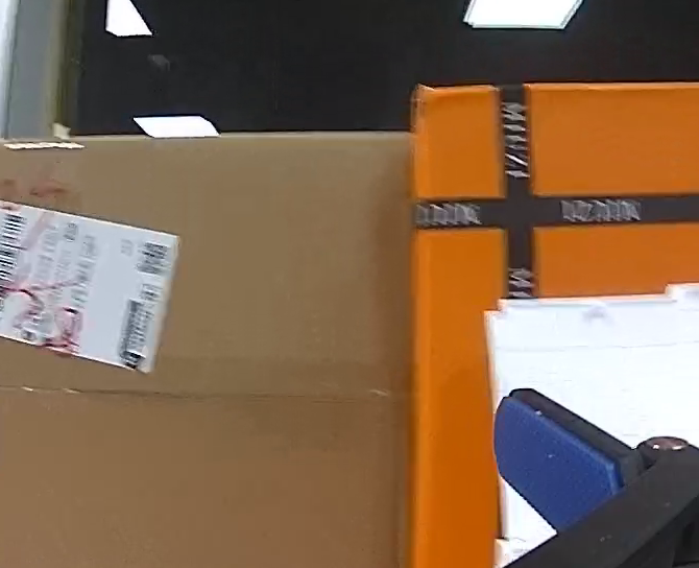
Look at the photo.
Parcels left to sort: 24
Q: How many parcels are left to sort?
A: There are 24 parcels left to sort.
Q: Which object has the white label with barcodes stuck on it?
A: The white label is on the brown box at the left.
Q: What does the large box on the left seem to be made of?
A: Cardboard
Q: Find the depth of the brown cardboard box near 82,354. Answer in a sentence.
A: The brown cardboard box near 82,354 sits about 40.6 centimetres away.
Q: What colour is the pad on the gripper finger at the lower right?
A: Blue
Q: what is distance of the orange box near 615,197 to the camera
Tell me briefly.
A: Close to 35.4 centimetres.
